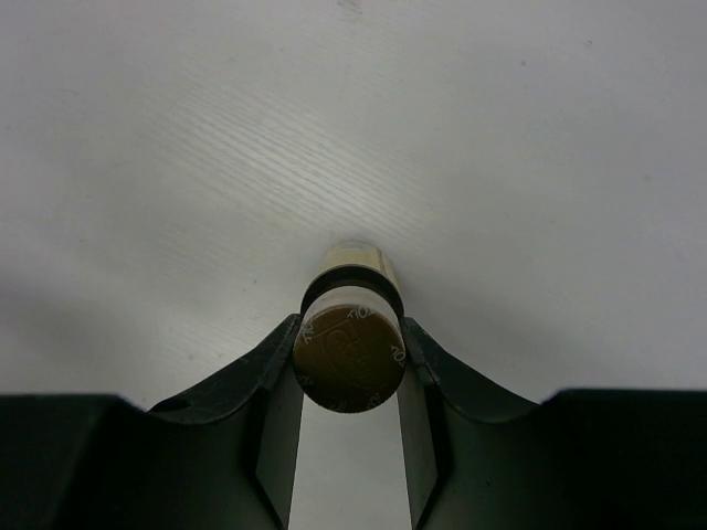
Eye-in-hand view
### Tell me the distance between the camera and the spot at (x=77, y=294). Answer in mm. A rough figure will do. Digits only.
257

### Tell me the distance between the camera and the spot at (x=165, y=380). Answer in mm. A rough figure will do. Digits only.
259

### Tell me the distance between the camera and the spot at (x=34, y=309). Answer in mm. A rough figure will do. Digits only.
257

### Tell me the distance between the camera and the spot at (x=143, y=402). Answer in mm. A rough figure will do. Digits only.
260

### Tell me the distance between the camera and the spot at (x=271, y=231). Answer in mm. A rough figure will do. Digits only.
254

